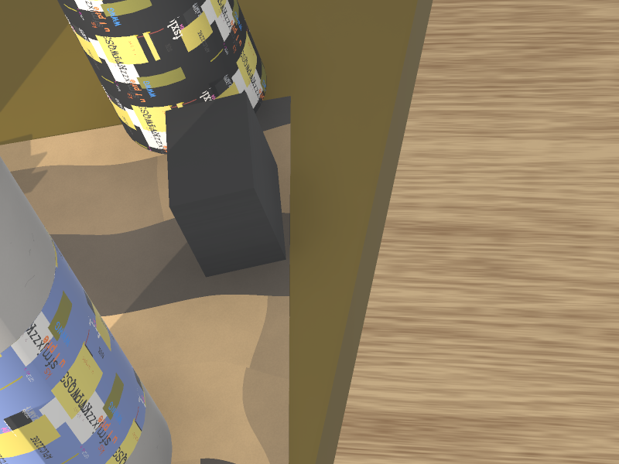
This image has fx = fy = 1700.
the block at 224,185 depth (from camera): 82.5 centimeters
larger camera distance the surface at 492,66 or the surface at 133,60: The surface at 492,66
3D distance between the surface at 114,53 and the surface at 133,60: 1.0 centimeters
